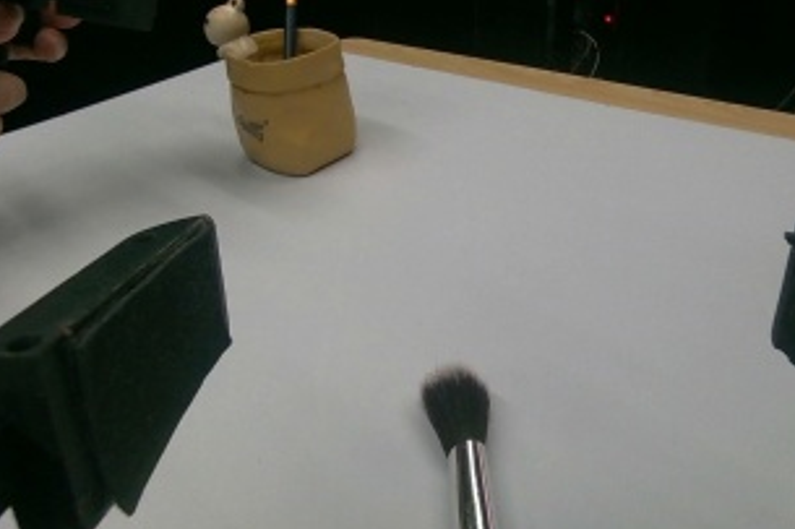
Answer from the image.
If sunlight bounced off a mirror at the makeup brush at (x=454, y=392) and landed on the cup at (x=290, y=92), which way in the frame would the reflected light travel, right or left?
left
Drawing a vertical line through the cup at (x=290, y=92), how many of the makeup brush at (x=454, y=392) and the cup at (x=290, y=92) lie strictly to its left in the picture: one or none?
none
